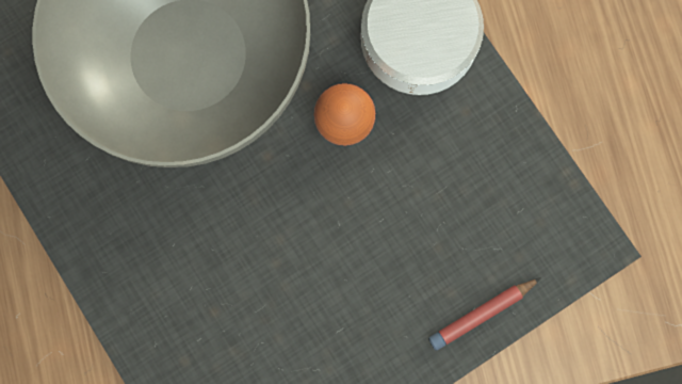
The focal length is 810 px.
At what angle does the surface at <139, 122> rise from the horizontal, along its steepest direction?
32 degrees
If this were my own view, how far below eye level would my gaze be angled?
82 degrees
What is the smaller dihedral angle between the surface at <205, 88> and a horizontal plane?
0 degrees
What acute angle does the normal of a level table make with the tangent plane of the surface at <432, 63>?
90 degrees
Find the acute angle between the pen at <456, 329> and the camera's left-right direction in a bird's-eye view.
31 degrees
